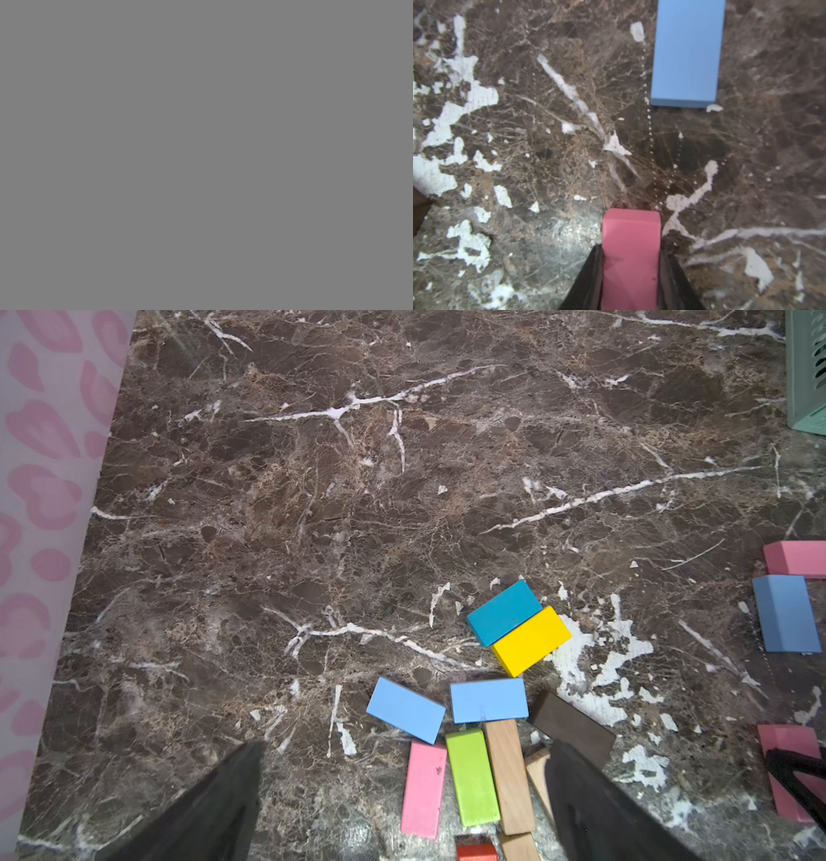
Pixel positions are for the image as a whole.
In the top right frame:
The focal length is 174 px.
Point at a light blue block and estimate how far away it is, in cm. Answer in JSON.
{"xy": [686, 54], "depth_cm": 7.7}
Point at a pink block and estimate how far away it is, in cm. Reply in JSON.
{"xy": [631, 236], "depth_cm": 8.5}
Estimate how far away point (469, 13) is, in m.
0.105
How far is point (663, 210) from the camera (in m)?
0.097
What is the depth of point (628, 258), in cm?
8.5
